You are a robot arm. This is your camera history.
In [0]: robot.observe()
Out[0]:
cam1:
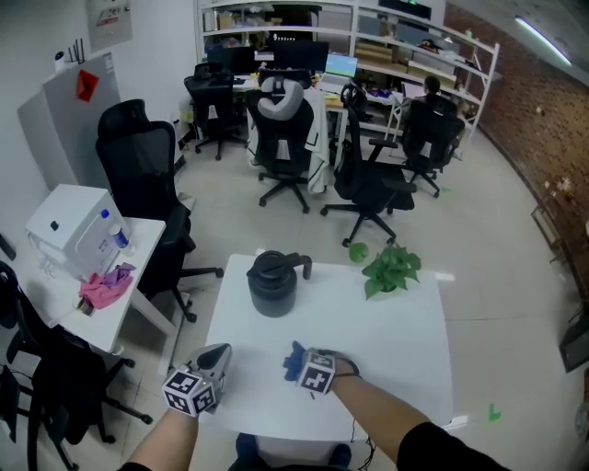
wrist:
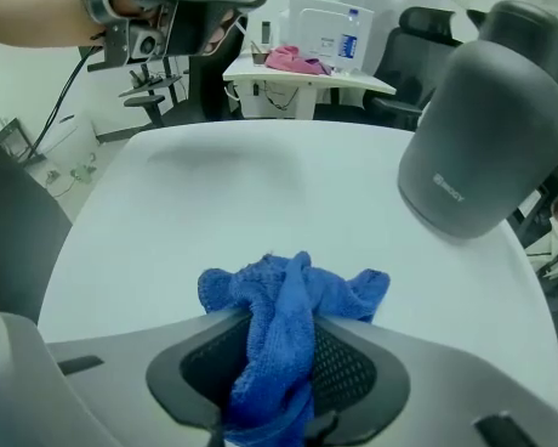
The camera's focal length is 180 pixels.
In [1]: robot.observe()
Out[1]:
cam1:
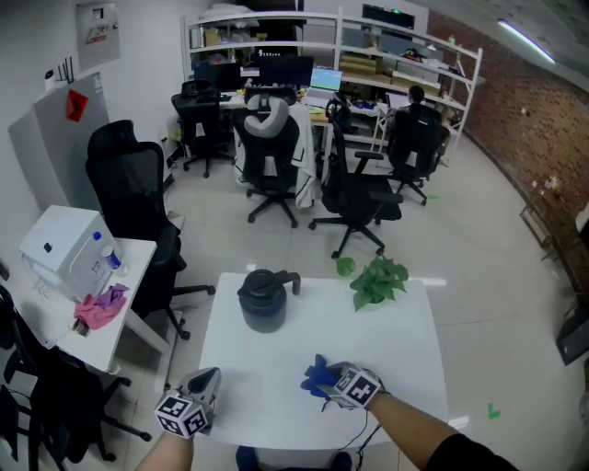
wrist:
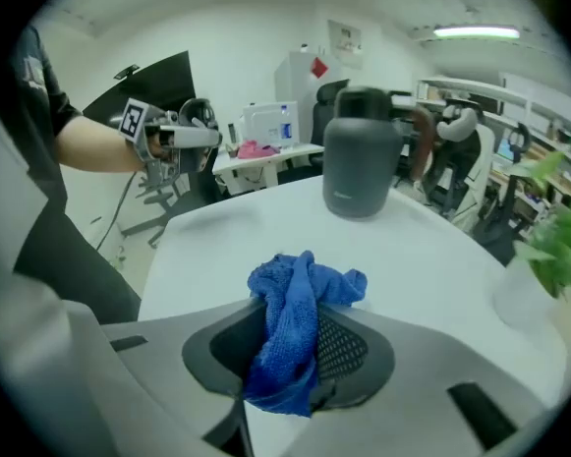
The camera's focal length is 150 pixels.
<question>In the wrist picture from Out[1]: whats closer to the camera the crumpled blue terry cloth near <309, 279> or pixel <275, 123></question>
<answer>the crumpled blue terry cloth near <309, 279></answer>
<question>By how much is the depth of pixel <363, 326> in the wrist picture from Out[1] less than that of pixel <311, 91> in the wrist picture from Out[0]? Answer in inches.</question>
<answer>21.5 inches</answer>
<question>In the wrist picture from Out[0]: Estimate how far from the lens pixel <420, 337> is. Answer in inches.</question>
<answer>approximately 3.8 inches</answer>
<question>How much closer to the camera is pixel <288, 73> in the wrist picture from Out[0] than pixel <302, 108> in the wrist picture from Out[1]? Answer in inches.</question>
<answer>22.7 inches</answer>
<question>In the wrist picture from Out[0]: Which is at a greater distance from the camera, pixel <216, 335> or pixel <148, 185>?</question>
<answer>pixel <148, 185></answer>
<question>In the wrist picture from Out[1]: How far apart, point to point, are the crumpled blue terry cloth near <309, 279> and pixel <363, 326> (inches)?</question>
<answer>approximately 1.9 inches</answer>
